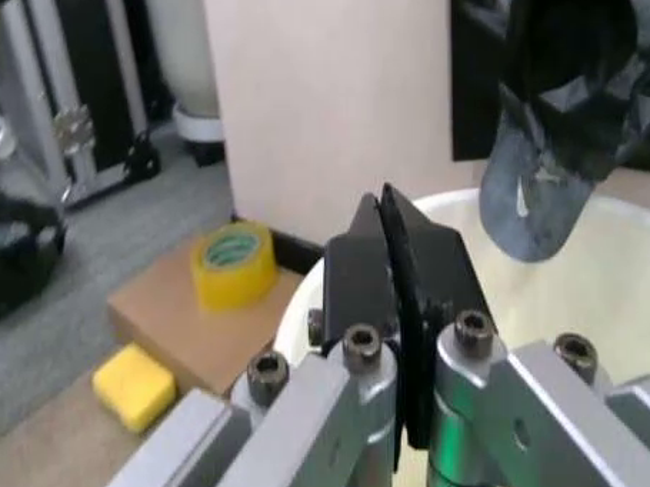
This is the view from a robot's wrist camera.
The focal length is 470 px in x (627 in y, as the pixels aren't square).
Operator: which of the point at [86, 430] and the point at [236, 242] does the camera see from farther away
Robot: the point at [236, 242]
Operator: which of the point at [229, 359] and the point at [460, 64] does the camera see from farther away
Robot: the point at [229, 359]
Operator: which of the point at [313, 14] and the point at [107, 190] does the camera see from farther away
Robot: the point at [107, 190]
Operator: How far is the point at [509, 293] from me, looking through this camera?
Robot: 33.2 cm
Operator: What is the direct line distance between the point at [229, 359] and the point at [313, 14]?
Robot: 35.5 cm
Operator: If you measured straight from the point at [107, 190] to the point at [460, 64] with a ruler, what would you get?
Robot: 97.6 cm
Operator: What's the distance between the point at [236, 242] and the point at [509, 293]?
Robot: 47.2 cm
